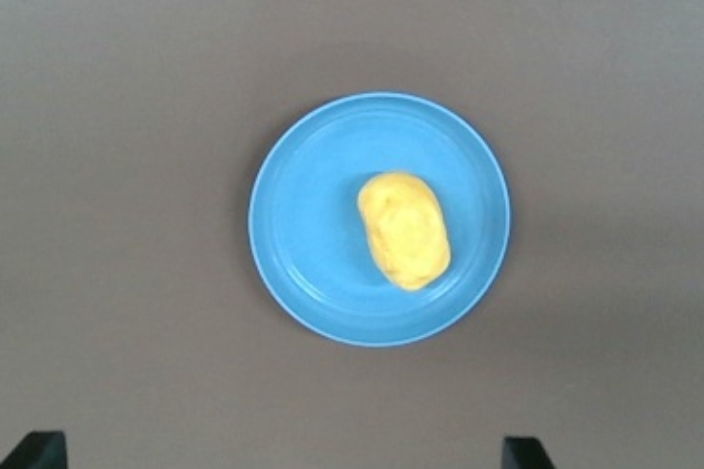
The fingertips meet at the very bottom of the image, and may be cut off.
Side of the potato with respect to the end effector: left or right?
right

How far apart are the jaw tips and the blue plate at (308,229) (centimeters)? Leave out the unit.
41.1

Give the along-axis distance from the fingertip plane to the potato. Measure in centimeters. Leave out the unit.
37.3

